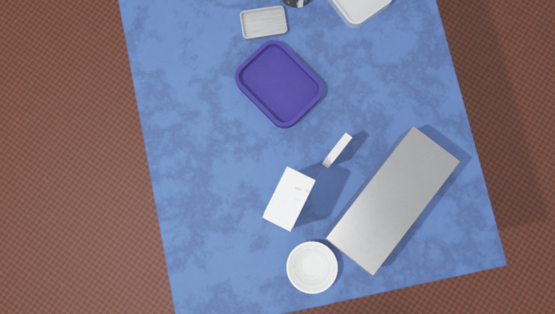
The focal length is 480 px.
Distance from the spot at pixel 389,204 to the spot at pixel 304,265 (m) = 0.19
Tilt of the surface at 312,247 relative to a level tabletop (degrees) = 47
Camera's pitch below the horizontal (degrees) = 83
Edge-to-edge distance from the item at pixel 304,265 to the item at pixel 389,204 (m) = 0.01
